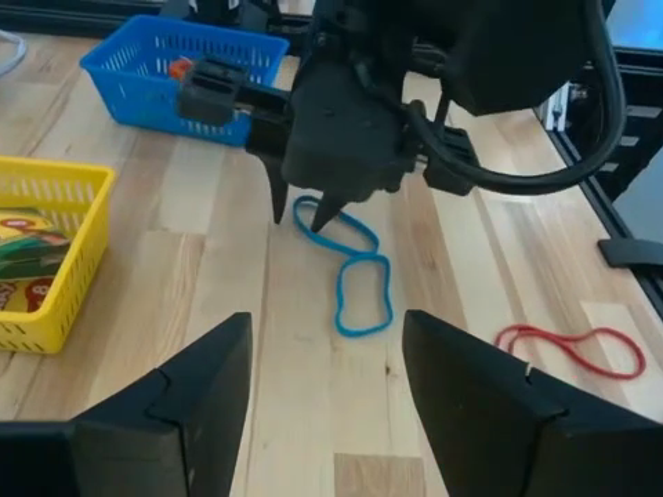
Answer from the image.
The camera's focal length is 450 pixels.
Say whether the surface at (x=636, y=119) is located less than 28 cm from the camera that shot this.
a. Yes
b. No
b. No

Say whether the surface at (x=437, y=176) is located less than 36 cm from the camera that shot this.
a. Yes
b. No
a. Yes

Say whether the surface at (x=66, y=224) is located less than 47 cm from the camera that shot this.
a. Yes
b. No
a. Yes

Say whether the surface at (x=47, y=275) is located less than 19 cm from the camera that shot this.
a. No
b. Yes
a. No

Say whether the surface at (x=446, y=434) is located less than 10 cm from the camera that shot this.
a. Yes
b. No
a. Yes

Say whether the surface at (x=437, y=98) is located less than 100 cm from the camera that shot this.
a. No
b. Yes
b. Yes

